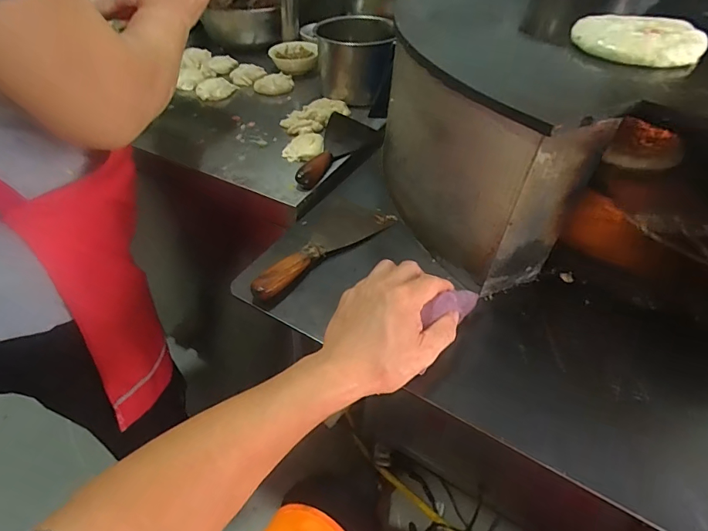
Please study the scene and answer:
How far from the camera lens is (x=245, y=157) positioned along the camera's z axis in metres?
0.62

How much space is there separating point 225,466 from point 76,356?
33.9 centimetres

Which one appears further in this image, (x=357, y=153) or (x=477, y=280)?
(x=357, y=153)

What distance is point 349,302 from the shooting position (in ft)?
1.32

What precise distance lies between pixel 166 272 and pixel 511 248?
984 mm

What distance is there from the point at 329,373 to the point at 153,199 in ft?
2.68

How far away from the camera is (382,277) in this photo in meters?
0.41

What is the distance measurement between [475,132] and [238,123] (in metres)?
0.45

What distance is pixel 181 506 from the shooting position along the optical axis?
284 mm

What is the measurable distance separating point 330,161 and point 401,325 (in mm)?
328

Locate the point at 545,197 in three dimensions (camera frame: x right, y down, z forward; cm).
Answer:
(16.7, -6.0, 38.8)

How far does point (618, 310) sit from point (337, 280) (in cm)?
31.6

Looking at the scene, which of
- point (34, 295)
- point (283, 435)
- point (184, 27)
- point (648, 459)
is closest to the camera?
point (283, 435)

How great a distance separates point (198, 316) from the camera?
4.115ft

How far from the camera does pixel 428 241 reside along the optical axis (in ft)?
1.66

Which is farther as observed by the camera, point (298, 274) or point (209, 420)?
point (298, 274)

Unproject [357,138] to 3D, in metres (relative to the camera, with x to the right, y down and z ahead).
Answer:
(0.003, -0.200, 0.675)

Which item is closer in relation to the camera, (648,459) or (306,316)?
(306,316)

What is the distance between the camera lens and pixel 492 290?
461mm

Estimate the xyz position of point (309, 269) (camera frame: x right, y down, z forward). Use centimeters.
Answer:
(-5.2, 0.5, 48.0)

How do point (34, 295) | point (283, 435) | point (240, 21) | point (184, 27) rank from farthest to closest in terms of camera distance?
point (240, 21)
point (184, 27)
point (34, 295)
point (283, 435)

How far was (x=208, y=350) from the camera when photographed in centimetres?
129.9

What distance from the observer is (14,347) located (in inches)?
17.89
